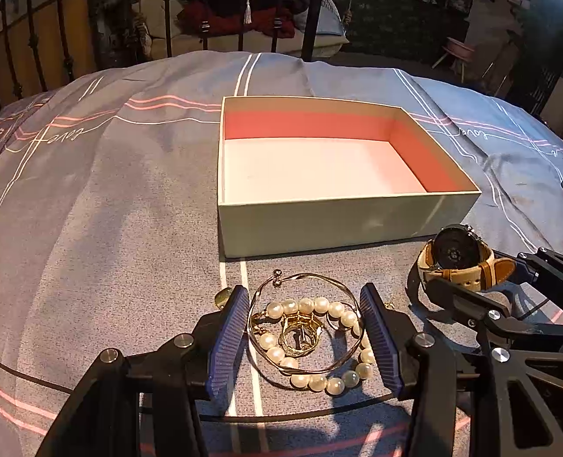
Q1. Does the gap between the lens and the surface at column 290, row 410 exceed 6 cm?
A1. Yes.

